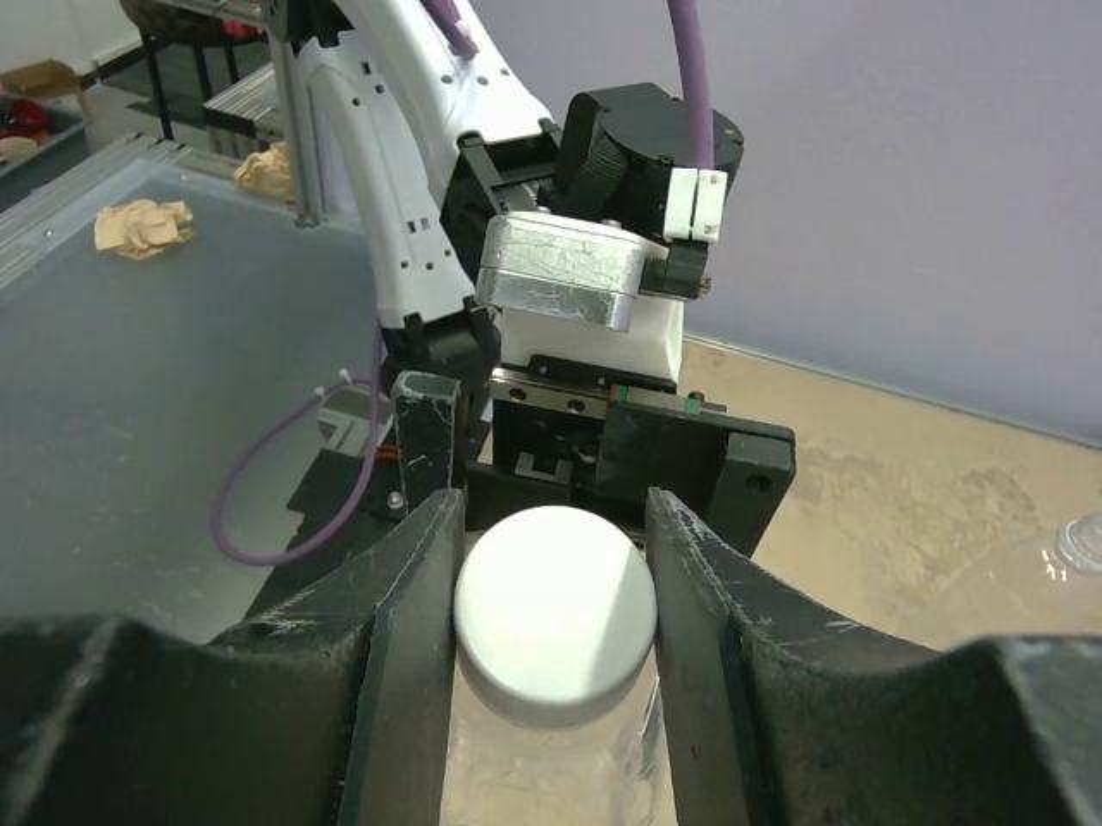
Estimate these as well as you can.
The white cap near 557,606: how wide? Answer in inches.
1.4 inches.
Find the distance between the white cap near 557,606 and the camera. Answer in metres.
0.120 metres.
